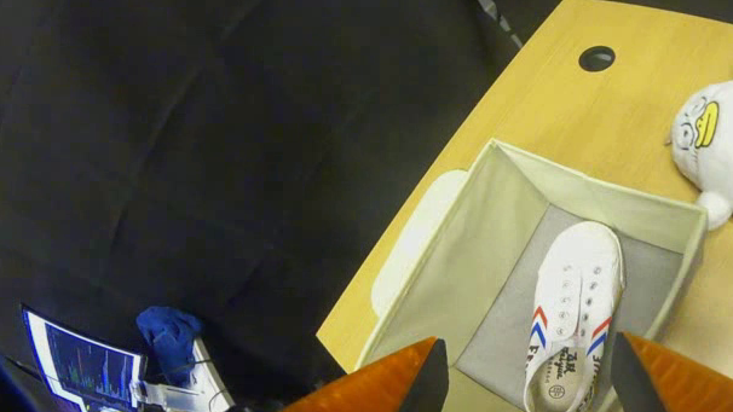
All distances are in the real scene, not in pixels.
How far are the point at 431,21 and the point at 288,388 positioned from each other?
4.777ft

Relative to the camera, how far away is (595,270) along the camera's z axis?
0.313 meters

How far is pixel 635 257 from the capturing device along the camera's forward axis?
1.137 feet

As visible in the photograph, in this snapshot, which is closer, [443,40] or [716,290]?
[716,290]

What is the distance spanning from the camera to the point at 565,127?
489 millimetres

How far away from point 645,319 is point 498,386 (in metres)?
0.191

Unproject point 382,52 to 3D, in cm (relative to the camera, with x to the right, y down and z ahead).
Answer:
(1.5, -41.6, 89.7)

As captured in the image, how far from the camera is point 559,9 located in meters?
0.612

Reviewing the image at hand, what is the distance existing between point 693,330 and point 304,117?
87.7 centimetres

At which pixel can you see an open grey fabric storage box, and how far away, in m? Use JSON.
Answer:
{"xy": [468, 243], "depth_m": 0.370}

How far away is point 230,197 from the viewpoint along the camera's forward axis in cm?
93.4

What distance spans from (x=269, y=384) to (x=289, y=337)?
280mm

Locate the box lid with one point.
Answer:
(413, 238)

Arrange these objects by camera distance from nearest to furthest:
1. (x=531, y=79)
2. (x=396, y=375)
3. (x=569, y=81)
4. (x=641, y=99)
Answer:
(x=396, y=375) < (x=641, y=99) < (x=569, y=81) < (x=531, y=79)

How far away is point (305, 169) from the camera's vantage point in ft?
3.244

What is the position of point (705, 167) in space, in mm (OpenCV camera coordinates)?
(308, -40, 266)

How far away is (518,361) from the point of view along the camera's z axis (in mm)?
398

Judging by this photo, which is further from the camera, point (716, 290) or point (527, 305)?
point (527, 305)

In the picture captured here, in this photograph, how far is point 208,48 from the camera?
0.715 metres
